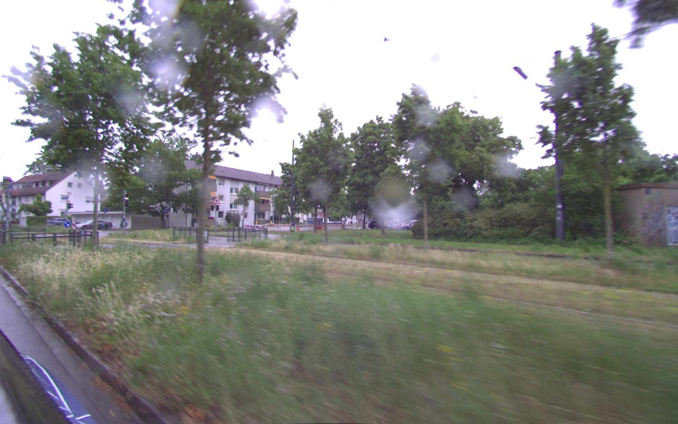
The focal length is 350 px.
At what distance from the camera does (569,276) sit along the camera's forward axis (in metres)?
9.49

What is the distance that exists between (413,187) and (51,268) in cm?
2281

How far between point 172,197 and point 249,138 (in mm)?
46443

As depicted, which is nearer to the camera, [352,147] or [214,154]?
[214,154]

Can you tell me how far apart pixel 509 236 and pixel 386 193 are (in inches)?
445

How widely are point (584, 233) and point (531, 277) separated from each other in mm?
14883

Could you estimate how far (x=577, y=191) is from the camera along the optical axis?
63.2 feet

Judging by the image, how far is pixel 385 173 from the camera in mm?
25933

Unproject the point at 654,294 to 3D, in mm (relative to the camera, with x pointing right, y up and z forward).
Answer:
(6662, -1699, 7327)

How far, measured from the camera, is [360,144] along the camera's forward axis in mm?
30838

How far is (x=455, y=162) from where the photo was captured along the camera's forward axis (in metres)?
14.3

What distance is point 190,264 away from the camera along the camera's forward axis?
297 inches

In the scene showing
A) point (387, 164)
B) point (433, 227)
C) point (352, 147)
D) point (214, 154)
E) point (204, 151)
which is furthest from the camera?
point (387, 164)

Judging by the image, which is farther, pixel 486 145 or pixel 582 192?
pixel 486 145

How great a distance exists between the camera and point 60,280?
20.5 ft

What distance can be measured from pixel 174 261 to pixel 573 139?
1179 cm

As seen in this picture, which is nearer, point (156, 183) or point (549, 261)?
point (549, 261)

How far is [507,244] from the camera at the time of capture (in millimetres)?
19140

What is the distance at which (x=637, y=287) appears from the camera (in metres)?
8.27

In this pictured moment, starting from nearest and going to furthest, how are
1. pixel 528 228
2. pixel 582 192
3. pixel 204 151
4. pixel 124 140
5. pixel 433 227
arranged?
pixel 204 151
pixel 124 140
pixel 582 192
pixel 528 228
pixel 433 227

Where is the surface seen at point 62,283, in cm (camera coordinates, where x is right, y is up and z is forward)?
(-502, -131, 651)

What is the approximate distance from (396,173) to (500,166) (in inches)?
293

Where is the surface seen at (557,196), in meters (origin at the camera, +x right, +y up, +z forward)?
(13.20, 0.84, 20.76)
